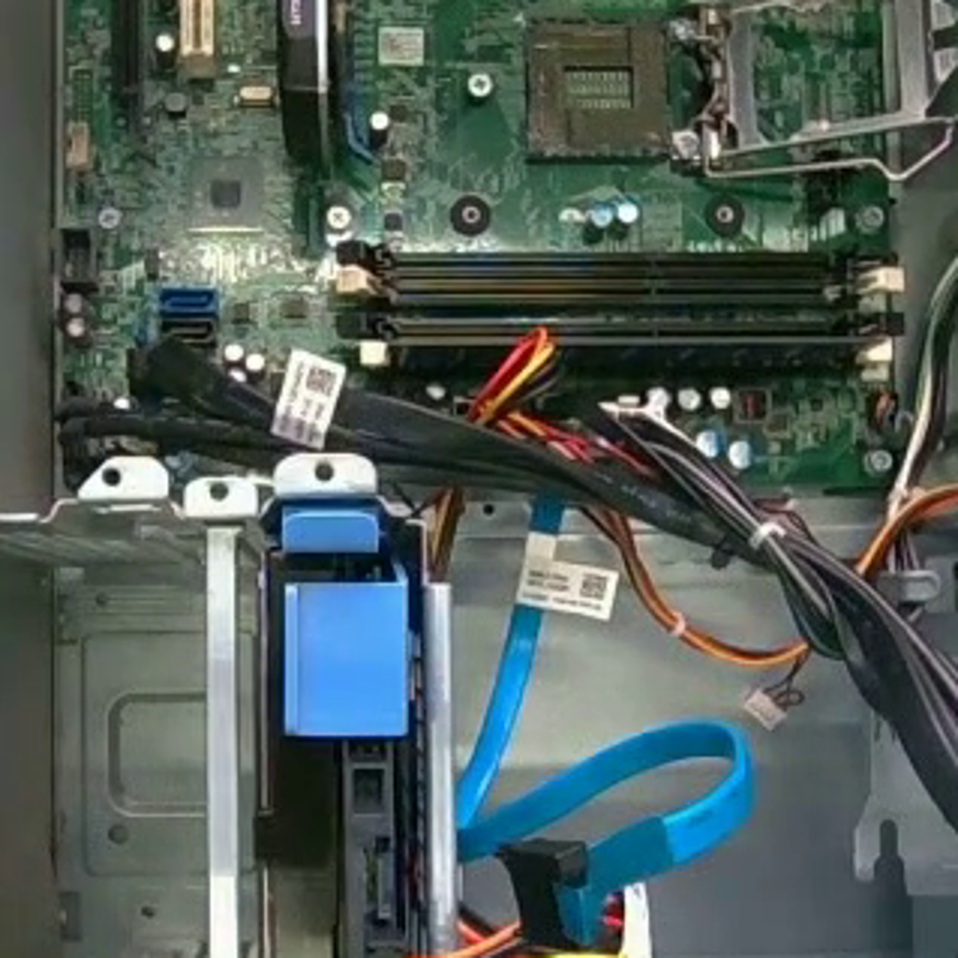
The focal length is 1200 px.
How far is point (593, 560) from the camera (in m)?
0.334
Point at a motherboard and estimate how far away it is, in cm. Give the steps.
Position in the image: (403, 97)
Edge pixels: (64, 166), (866, 166)
Apparent size = 866 - 64 = 802 px
Actual size ≈ 23.3 cm
Distance from the camera = focal length * actual size / apparent size = 1200 * 23.3 / 802 = 34.9 cm
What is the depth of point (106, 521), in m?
0.224
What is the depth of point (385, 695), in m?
0.204
